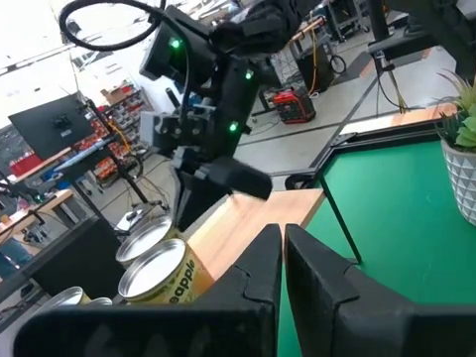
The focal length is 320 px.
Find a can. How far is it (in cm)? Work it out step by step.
Position in the image: (158, 231)
Opposite edges: (116, 256), (172, 226)
Size in the image = sqrt((172 - 116)**2 + (256 - 226)**2) = 64 px
True size ~ 6.9 cm
Distance = focal length * true size / size in the image = 320 * 6.9 / 64 = 34.5 cm
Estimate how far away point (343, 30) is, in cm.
544.1
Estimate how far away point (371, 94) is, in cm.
358.7
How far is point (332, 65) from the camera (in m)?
4.801
